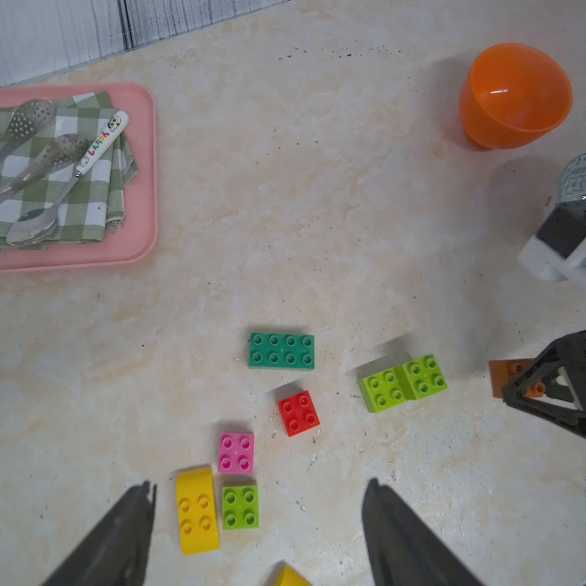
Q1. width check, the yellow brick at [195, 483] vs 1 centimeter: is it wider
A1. Yes.

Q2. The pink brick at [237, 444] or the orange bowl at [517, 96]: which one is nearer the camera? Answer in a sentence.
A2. I'd say the pink brick.

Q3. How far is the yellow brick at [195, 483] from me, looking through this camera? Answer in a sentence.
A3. The depth is 28.6 centimeters.

